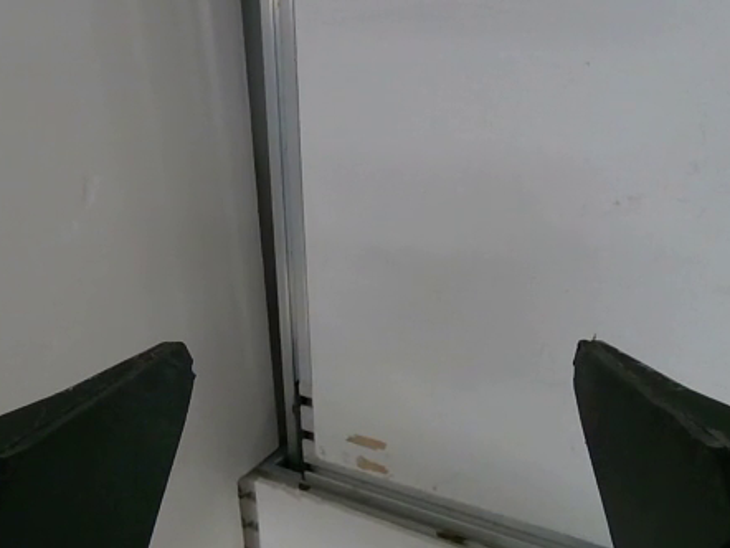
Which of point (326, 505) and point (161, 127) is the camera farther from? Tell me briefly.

Point (326, 505), I'd say.

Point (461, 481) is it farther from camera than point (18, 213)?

Yes

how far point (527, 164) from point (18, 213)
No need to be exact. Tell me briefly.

About 271 millimetres, straight-line.

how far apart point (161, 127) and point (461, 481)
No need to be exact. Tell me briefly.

They're about 304 millimetres apart.

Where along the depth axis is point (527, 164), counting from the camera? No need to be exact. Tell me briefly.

The camera is 347 millimetres from point (527, 164).

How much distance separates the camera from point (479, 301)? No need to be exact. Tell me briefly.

Its depth is about 384 millimetres.

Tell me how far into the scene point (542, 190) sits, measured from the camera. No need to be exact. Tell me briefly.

It's 346 millimetres away.

